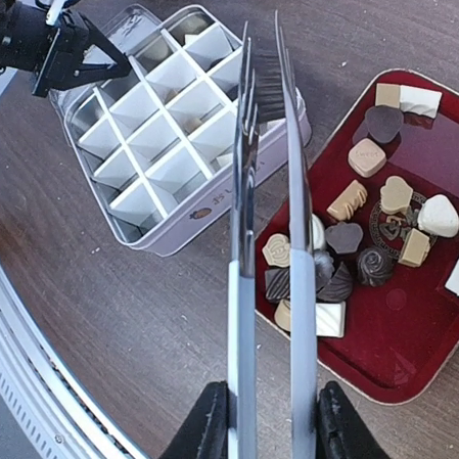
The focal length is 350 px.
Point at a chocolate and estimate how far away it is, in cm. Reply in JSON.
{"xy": [375, 264], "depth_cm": 23.2}
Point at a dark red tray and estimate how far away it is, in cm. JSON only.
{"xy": [407, 325], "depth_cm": 23.0}
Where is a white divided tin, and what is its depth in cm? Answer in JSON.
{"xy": [150, 132], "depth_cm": 29.0}
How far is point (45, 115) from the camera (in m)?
0.430
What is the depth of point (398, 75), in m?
0.272
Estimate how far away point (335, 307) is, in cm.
23.4
